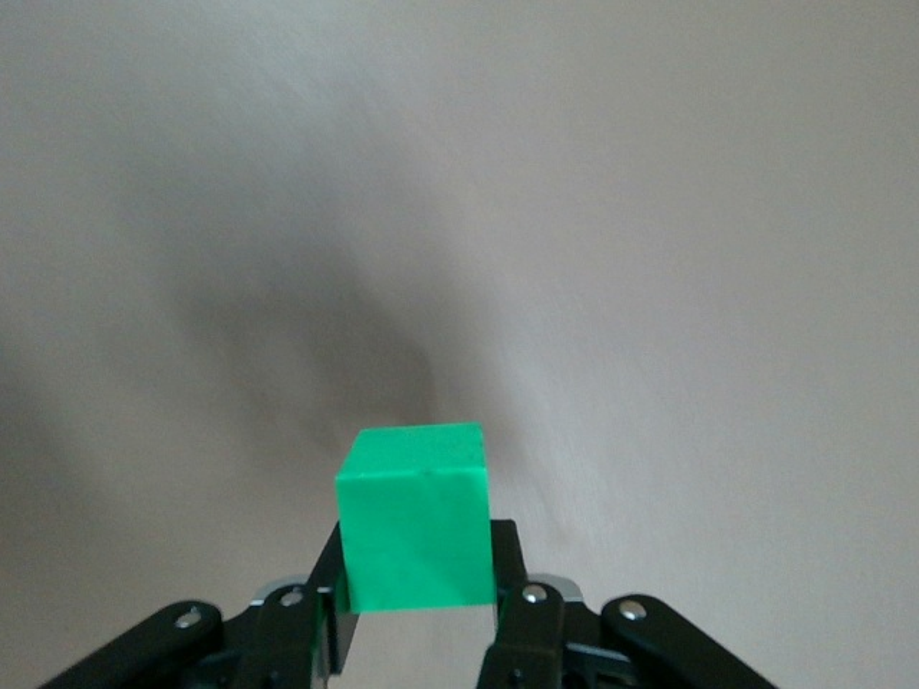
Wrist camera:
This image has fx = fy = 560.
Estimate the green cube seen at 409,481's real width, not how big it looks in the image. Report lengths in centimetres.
around 3.4 centimetres
